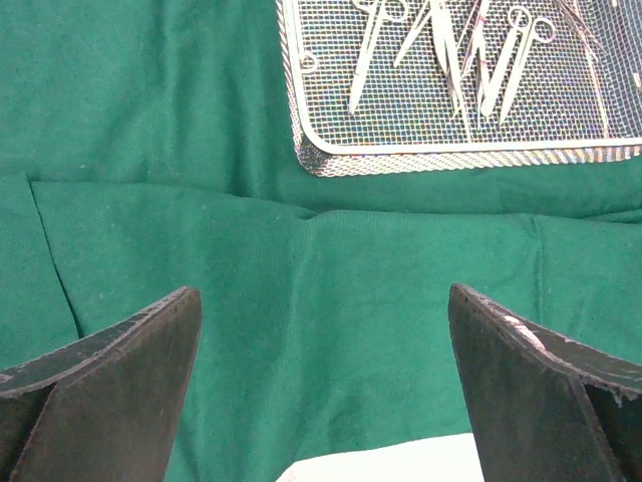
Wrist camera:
Q: How far from the camera would you say the spot at [444, 78] is? I need it in cm.
A: The spot at [444, 78] sits about 40.6cm away.
Q: How far from the camera would you say the spot at [49, 256] is? I need it in cm.
A: The spot at [49, 256] sits about 30.9cm away.
Q: How far from the camera would you say the spot at [85, 215] is? I need it in cm.
A: The spot at [85, 215] sits about 31.8cm away.
Q: How far from the camera would you say the spot at [562, 287] is? I need it in cm.
A: The spot at [562, 287] sits about 38.4cm away.
